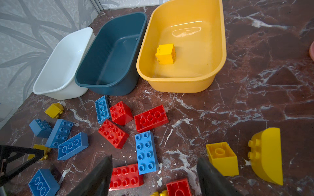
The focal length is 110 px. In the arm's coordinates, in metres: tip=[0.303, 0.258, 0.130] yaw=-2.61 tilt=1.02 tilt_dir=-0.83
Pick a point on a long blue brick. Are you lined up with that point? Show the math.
Long blue brick: at (146, 153)
Spot straight below the gripper: (173, 164)
Gap right in the picture ≈ -0.044 m
Gap up in the picture ≈ 0.016 m
Picture right, in the arm's axes = (cos(yaw), sin(yaw)) = (cos(-2.61), sin(-2.61)) = (-0.862, -0.507)
Picture up, in the arm's axes = (-sin(yaw), cos(yaw)) = (0.507, -0.862)
Move = gap right * picture right + gap up * picture up = -0.044 * (-0.862, -0.507) + 0.016 * (0.507, -0.862) = (0.046, 0.009) m
Goal = tip + move = (0.303, 0.258) + (0.046, 0.009) = (0.349, 0.267) m
Distance to move = sqrt(0.046^2 + 0.009^2) = 0.047 m
Lined up (within 0.02 m)? 0.047 >= 0.02, so no
